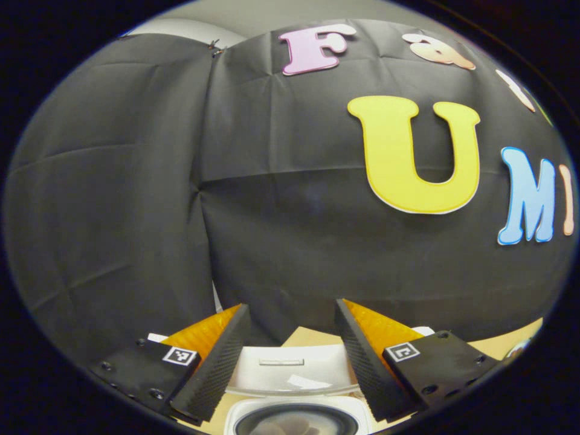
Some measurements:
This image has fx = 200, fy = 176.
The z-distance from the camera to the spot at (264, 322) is 672 millimeters.
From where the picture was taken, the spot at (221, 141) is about 607 millimeters away.
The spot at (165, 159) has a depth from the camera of 520 millimeters.
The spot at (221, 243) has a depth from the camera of 664 millimeters.
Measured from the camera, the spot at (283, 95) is 500 millimeters away.
